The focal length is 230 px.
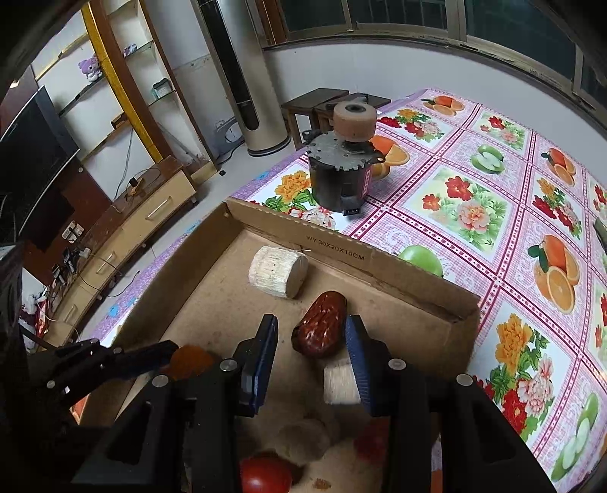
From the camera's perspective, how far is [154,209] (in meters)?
1.343

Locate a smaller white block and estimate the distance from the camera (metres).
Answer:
[340,381], 0.109 metres

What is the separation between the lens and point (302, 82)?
53.96 inches

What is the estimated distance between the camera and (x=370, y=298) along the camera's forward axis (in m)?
0.156

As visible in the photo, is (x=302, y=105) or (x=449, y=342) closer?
(x=449, y=342)

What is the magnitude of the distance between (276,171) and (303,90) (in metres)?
1.667

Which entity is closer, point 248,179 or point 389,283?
point 389,283

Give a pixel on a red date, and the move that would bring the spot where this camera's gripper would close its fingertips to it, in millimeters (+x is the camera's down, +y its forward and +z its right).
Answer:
[321, 330], offset (3, -1, 5)

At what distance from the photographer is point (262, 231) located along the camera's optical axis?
7.59 inches

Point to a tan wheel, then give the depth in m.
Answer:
(354, 126), 0.146 m

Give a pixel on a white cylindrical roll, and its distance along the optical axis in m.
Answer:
(279,271), 0.146 m

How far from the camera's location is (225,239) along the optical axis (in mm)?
198

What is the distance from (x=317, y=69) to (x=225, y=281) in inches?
65.15

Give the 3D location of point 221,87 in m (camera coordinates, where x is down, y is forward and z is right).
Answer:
(-1.434, 1.429, -0.723)

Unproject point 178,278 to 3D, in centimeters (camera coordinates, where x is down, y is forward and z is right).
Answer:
(1.4, 17.0, -10.8)

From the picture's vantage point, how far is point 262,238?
20.1cm

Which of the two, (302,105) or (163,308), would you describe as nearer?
(163,308)

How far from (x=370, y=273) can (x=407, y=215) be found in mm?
83

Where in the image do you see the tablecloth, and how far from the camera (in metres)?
(493, 212), 0.179 metres

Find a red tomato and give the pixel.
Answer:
(266, 474)

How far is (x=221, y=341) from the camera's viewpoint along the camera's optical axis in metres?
0.155

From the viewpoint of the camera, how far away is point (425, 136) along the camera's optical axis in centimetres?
26.2

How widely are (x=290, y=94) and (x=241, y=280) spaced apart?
75.99 inches
